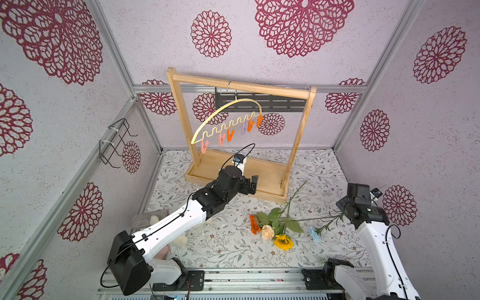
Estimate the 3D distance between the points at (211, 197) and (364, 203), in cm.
48.0
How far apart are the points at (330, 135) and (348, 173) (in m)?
0.266
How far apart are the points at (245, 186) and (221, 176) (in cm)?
14.7
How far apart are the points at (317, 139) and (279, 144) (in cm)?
24.8
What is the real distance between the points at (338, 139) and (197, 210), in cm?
108.0
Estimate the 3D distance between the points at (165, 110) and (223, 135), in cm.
46.3
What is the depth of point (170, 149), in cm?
127.5
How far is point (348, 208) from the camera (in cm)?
59.1
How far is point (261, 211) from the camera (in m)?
0.957
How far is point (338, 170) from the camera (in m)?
1.130
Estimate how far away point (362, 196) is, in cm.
59.0
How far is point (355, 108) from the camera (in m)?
1.036
